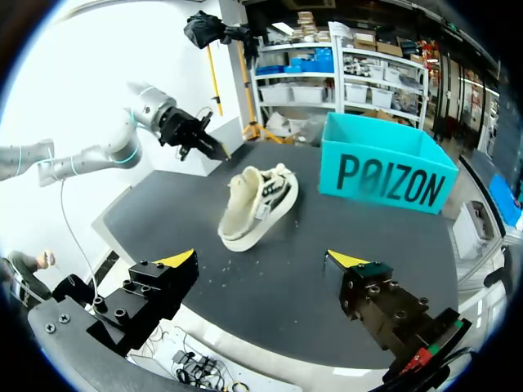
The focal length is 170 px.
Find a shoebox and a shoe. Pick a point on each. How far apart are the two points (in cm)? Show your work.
Shoebox: at (384, 167), depth ≈ 32.5 cm
Shoe: at (257, 205), depth ≈ 34.2 cm
Offset across the image ≈ 30.3 cm
Depth offset = 34.2 − 32.5 = 1.7 cm
Total distance = √(offset across the image² + depth offset²) = √(30.3² + 1.7²) = 30.3 cm
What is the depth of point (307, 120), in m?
2.30
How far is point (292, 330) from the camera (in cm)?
21.2
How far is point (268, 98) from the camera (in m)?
2.25
